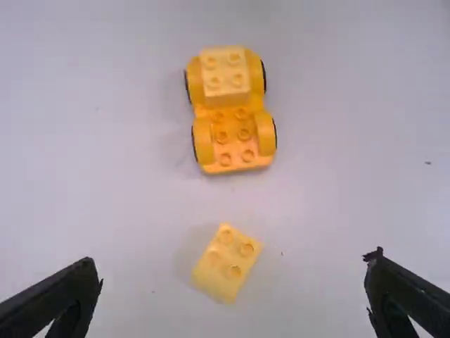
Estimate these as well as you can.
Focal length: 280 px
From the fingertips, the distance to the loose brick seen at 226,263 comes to 8.9 cm.
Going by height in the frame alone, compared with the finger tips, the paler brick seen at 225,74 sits higher.
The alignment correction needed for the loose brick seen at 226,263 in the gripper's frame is 0.3 cm left and 6.1 cm down.
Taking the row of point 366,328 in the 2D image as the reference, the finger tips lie above it.
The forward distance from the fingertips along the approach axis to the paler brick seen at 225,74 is 13.2 cm.
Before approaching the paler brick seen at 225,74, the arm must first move 0.5 cm left and 4.9 cm up.
